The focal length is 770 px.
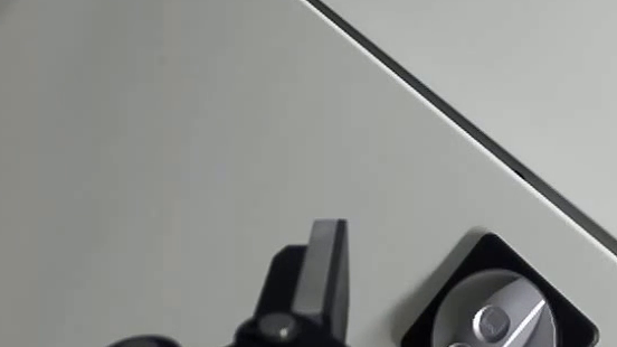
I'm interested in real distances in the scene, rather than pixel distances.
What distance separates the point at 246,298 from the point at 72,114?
1.006 ft

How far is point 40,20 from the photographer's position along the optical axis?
0.836 m

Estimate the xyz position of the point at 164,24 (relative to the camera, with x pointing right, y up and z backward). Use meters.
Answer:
(-0.124, 0.132, -0.690)

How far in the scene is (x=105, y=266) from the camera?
0.638 metres

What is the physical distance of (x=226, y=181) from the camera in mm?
577

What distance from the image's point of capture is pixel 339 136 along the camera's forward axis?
1.704 ft

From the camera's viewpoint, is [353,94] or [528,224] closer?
[528,224]

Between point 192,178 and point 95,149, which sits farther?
point 95,149

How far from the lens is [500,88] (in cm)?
47.8

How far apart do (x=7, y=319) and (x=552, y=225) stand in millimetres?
503

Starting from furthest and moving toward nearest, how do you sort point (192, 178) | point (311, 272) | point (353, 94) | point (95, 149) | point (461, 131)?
point (95, 149) → point (192, 178) → point (353, 94) → point (461, 131) → point (311, 272)

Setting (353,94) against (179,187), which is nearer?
(353,94)

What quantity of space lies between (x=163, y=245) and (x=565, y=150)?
31.3 centimetres

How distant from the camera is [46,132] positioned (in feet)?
2.492

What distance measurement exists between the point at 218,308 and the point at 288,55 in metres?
0.190

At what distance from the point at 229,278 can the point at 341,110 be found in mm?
140

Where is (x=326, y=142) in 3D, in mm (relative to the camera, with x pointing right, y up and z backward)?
(14, 21, -524)

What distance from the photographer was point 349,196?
1.634ft

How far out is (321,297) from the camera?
5.11 inches

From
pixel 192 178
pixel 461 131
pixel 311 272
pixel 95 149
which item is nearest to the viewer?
pixel 311 272

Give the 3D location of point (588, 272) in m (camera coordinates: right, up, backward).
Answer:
(0.145, -0.051, -0.382)

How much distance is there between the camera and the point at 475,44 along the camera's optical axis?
1.645ft

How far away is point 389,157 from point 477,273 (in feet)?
0.344
